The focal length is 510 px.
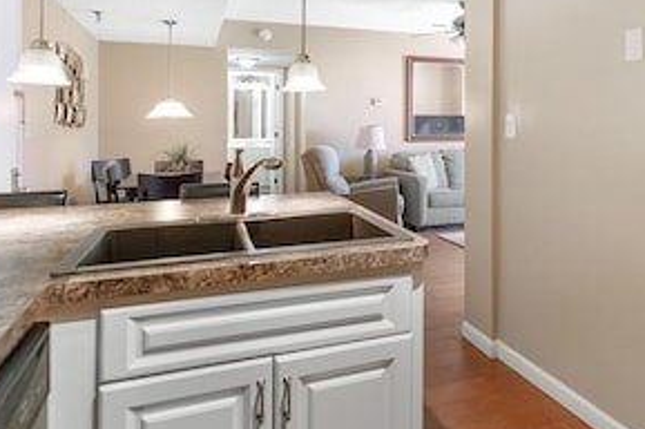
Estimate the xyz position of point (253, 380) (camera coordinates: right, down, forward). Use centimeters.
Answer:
(-15, 40, 142)

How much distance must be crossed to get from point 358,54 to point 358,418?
5.79 m

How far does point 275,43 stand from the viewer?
6437 millimetres

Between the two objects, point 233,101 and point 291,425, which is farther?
point 233,101

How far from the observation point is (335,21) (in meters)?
6.06

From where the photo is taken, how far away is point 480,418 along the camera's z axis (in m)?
2.38

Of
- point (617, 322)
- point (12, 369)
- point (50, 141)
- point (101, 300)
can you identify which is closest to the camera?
point (12, 369)

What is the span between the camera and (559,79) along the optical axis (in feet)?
7.22

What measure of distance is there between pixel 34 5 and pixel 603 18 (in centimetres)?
377

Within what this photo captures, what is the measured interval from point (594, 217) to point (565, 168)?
27 centimetres

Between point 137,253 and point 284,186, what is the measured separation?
5.00 metres

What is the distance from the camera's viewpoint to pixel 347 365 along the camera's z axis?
4.84 feet

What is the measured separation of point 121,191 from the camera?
217 inches

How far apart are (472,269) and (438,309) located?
2.21 feet

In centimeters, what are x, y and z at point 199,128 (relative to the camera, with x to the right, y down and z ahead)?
(-148, -117, 674)

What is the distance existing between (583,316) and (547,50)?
1.24 metres

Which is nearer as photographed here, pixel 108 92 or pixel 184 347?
pixel 184 347

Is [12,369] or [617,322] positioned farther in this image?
[617,322]

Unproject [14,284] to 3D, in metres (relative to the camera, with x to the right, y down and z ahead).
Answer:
(-0.67, 0.14, 1.33)

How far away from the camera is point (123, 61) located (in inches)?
259

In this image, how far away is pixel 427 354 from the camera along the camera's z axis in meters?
3.00

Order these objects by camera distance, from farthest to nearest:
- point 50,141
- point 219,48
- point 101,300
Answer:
point 219,48 → point 50,141 → point 101,300

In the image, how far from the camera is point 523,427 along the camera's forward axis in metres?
2.28
